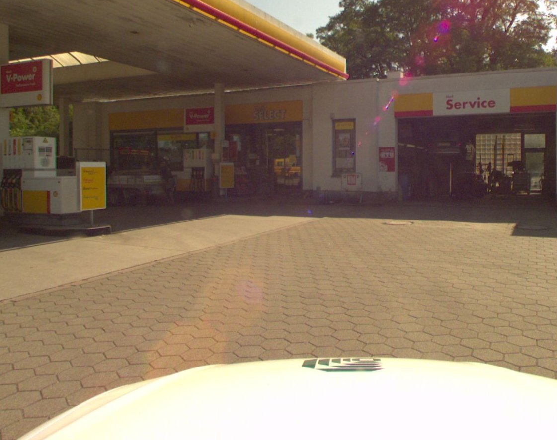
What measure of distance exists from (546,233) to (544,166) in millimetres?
16565

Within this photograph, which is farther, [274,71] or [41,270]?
[274,71]

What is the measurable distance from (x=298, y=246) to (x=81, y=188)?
17.1 ft

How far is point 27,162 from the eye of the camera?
37.6ft

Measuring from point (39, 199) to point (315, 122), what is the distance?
1035 cm

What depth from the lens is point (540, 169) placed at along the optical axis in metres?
22.7

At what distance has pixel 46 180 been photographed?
11097mm

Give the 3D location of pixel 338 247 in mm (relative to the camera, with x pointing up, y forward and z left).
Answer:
(-424, 7730, -1008)

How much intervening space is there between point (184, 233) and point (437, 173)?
1642 centimetres

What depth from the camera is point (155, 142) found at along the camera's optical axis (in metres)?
22.9

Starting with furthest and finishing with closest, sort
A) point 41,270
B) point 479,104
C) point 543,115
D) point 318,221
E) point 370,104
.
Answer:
point 543,115
point 370,104
point 479,104
point 318,221
point 41,270

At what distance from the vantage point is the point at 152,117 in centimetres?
2276

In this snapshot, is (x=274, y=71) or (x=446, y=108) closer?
(x=446, y=108)

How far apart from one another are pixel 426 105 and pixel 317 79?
4.39m

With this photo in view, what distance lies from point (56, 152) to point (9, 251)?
13.1ft

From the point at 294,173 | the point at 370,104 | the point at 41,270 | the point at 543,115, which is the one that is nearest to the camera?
the point at 41,270

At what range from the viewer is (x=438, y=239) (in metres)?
8.29

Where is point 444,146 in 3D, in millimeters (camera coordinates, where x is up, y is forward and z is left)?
(2938, 18637, -6802)

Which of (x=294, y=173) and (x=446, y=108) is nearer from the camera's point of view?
(x=446, y=108)

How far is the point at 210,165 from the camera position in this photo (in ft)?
65.7

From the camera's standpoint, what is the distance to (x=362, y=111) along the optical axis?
57.2 ft

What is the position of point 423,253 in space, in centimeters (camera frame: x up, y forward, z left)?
(-49, 716, -222)

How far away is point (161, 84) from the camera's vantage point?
20444 mm
